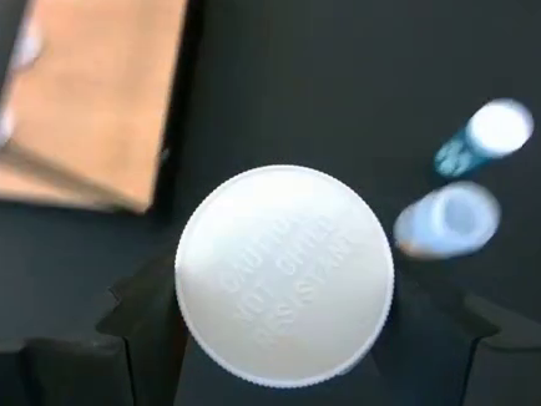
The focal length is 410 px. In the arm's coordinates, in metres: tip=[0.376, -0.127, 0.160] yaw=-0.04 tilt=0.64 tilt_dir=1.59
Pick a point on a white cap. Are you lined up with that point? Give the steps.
White cap: at (283, 284)
Going straight down, the gripper lands at: (274, 255)
Error right in the image ≈ 0.000 m
Error up in the image ≈ -0.009 m
Image right, in the arm's axes = (cos(yaw), sin(yaw)) = (cos(-0.04), sin(-0.04)) = (0.999, -0.040)
Image up, in the arm's axes = (-sin(yaw), cos(yaw)) = (0.040, 0.999)
Move = error right × image right + error up × image up = 0.000 × (0.999, -0.040) + (-0.009) × (0.040, 0.999) = (0.000, -0.009) m
New position = tip + move = (0.376, -0.127) + (0.000, -0.009) = (0.376, -0.136) m
Distance to move = √(0.000² + (-0.009)²) = 0.009 m
Lined up (within 0.02 m)? 0.009 < 0.02, so yes
